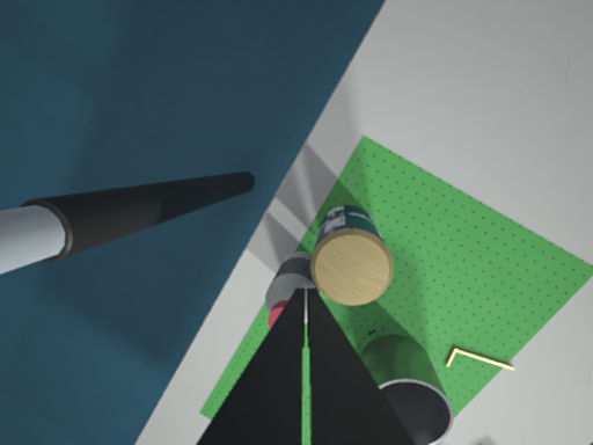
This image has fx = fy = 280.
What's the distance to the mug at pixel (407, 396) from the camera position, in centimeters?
36.5 centimeters.
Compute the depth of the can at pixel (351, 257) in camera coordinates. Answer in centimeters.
21.8 centimeters.
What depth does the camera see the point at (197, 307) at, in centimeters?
138.4 centimeters.
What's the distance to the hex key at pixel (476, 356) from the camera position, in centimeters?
34.4 centimeters.
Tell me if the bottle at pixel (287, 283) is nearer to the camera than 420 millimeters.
Yes.
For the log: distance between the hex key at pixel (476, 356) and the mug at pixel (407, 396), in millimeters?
102 millimeters.
